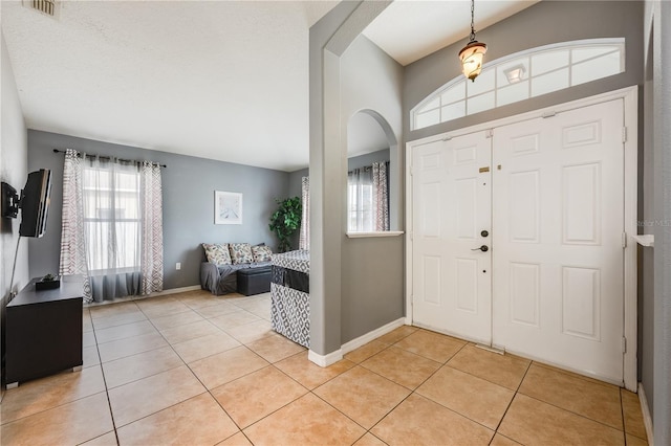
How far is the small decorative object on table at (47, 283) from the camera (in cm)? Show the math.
Opposite edges: (35, 283), (60, 280)
Real size ≈ 24.0 cm
Apparent size = √((60 − 35)² + (283 − 280)²) = 25 px
Focal length ≈ 270 px
Depth = focal length × real size / apparent size = 270 × 24.0 / 25 = 259.2 cm
